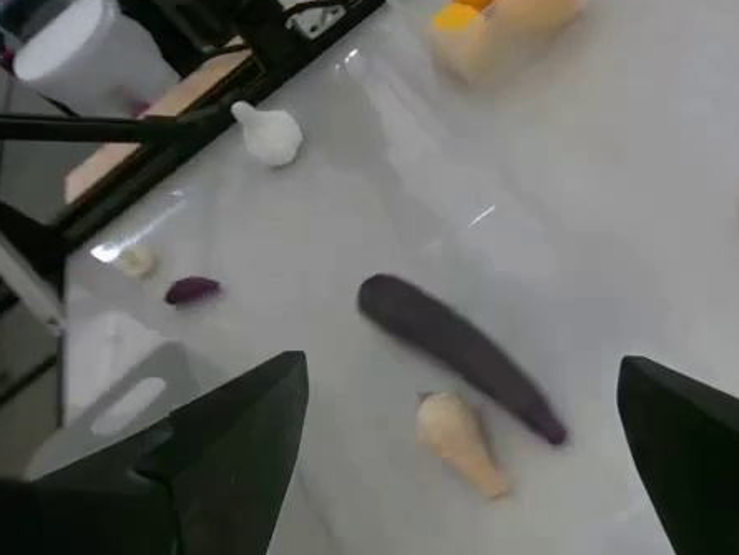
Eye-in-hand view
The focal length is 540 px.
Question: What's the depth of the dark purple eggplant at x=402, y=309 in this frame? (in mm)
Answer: about 343 millimeters

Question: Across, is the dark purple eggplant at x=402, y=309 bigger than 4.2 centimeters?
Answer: no

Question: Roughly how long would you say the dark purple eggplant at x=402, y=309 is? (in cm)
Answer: about 14.7 centimeters

